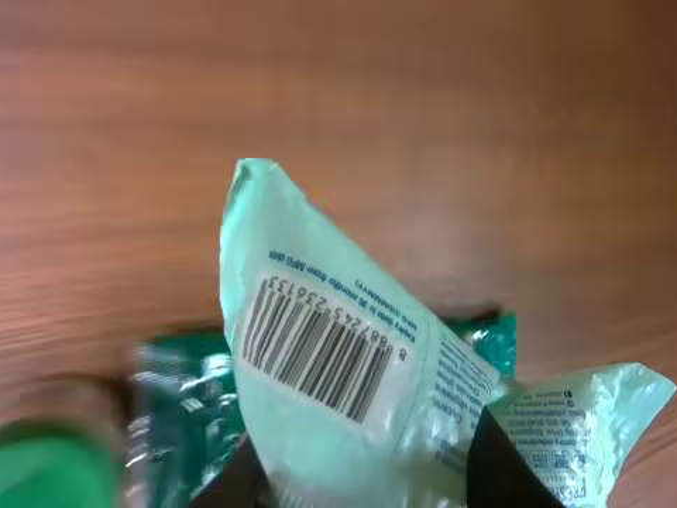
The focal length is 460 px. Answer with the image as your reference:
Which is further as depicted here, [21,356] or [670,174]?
[670,174]

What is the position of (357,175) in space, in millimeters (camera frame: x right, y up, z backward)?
(15, 57, -336)

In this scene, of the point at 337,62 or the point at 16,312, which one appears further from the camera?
the point at 337,62

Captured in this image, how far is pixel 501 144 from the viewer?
387 millimetres

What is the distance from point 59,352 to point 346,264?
0.842 ft

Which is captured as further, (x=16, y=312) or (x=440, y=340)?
(x=16, y=312)

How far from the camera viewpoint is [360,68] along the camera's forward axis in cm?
33.2

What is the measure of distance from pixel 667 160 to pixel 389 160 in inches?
14.43

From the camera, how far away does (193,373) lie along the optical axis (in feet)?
0.97

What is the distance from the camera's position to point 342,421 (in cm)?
6.9

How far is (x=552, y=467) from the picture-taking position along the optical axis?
8.5 cm

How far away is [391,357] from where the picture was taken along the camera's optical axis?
0.07m

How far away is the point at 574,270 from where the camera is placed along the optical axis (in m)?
0.43

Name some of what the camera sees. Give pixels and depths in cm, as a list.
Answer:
- black-striped barcode (313, 350): 7.1 cm

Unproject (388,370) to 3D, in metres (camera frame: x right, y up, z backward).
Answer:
(0.008, -0.018, -0.072)

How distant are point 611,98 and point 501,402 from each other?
473mm

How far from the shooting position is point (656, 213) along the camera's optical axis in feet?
1.58

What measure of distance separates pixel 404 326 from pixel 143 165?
0.25 metres
